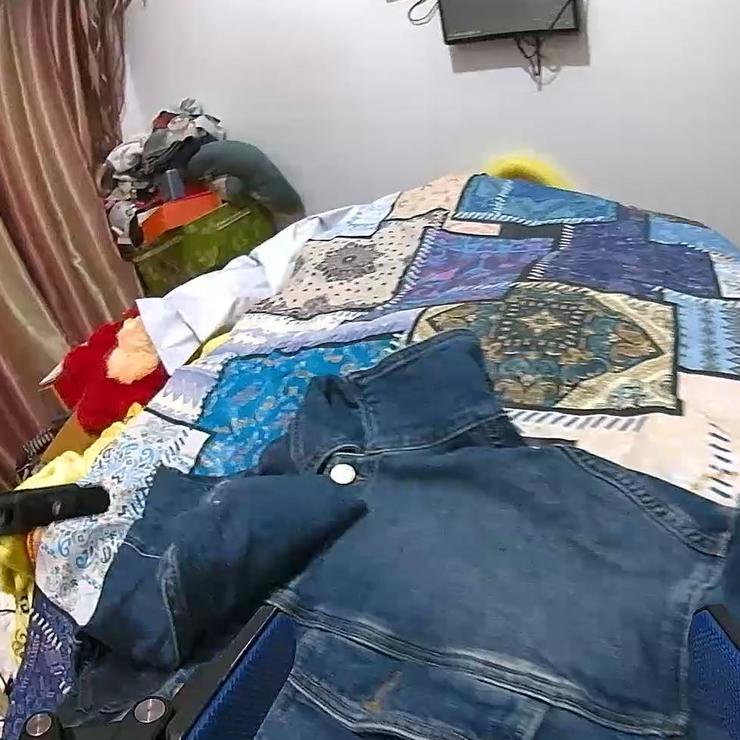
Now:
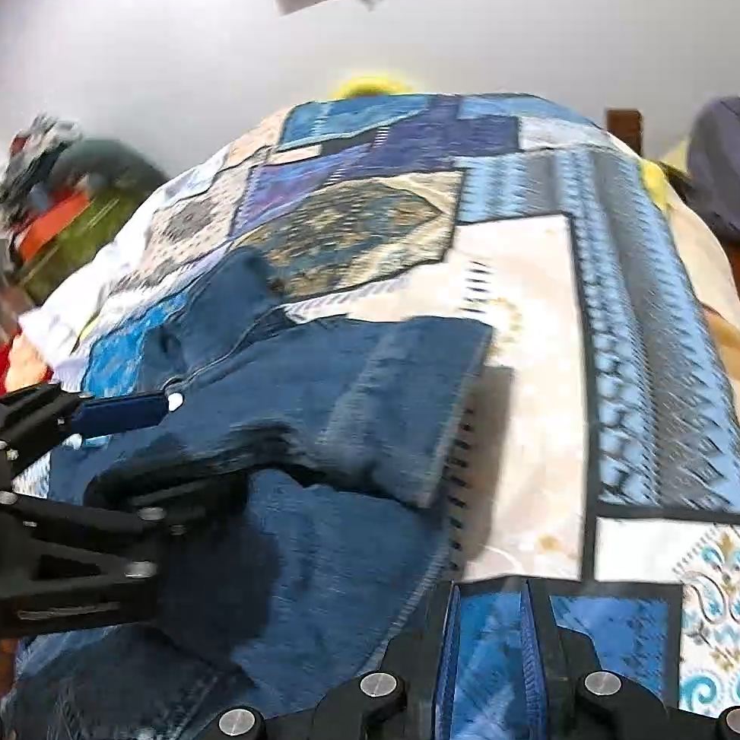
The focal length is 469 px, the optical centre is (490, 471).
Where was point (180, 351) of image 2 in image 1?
[355, 416]
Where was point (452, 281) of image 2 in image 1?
[695, 442]
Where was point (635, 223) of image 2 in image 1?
out of view
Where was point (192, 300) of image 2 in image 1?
[388, 368]
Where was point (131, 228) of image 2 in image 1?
[274, 248]
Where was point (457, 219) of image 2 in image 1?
[677, 363]
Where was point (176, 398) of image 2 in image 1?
[346, 470]
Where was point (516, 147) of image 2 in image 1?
[718, 291]
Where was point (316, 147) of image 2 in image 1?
[496, 225]
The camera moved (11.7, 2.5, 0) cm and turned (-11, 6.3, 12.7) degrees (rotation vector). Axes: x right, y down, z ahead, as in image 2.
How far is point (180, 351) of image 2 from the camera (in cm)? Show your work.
Same point in image 1: (355, 416)
Lens distortion: too large to triangulate
Depth ≈ 34.9 cm
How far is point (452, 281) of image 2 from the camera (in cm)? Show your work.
Same point in image 1: (695, 442)
Lens distortion: too large to triangulate
Depth ≈ 29.8 cm
